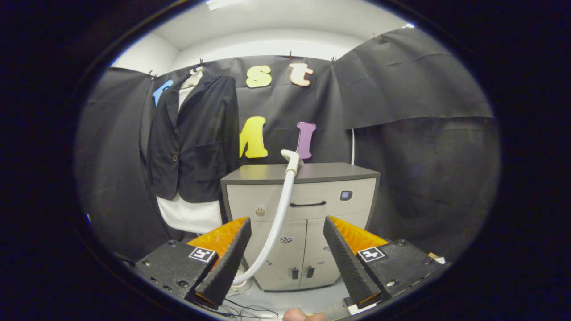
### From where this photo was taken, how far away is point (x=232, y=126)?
600mm.

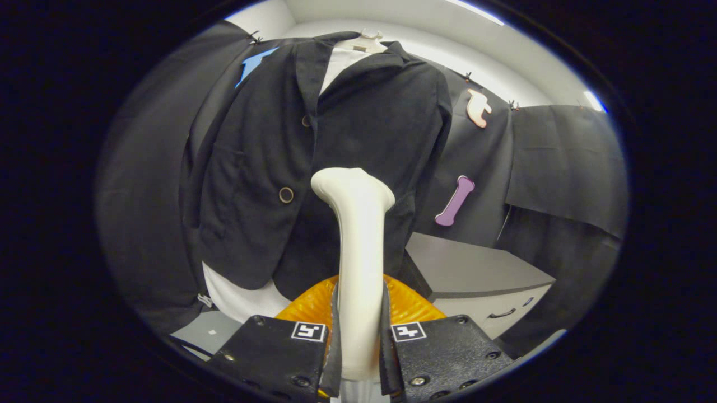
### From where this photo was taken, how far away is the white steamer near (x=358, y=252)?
119mm.

